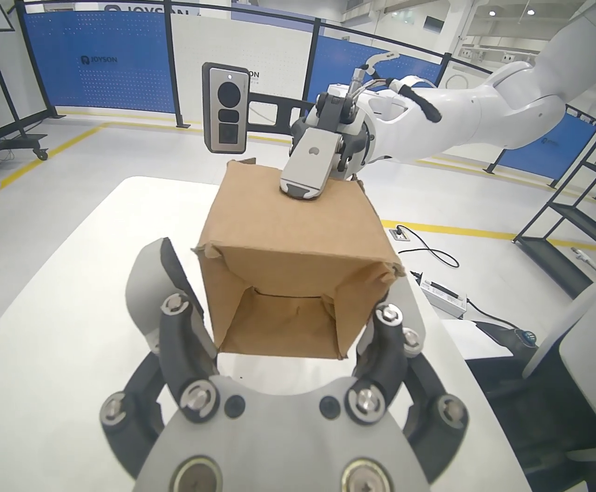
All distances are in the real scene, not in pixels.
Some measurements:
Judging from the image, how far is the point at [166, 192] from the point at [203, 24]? Roughly 101.7 inches.
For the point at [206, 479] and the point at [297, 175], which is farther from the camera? The point at [297, 175].
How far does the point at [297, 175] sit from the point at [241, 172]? Roughly 1.3 inches.
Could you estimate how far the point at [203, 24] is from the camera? Roughly 77.9 inches.
